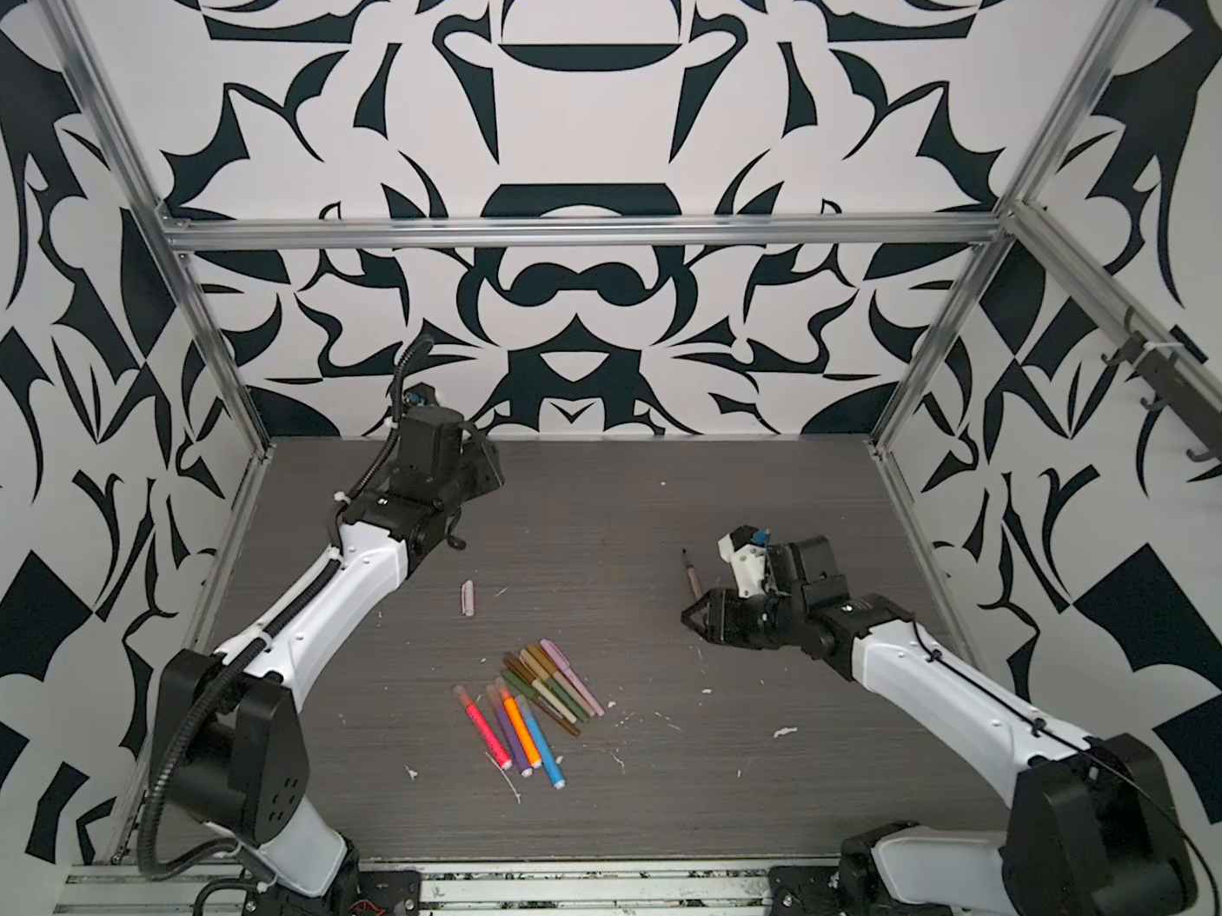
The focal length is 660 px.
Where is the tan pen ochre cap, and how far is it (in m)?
(530, 647), 0.955 m
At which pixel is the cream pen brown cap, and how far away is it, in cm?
(510, 660), 94.3 cm
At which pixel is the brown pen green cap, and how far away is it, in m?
(523, 689), 0.915 m
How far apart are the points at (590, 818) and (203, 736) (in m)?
0.513
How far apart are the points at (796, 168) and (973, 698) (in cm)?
72.3
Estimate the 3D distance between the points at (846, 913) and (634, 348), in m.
0.847
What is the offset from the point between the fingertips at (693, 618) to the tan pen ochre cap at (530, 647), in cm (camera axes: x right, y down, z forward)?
-21.7, 5.6, 8.5
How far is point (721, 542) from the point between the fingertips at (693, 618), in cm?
11.1
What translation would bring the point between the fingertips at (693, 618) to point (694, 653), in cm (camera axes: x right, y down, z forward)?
2.2, 6.7, 8.8
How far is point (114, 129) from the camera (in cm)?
82.8
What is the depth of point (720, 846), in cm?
79.9
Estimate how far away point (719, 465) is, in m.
1.231
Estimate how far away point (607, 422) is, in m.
1.256
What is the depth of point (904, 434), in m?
1.224
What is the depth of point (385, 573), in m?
0.580
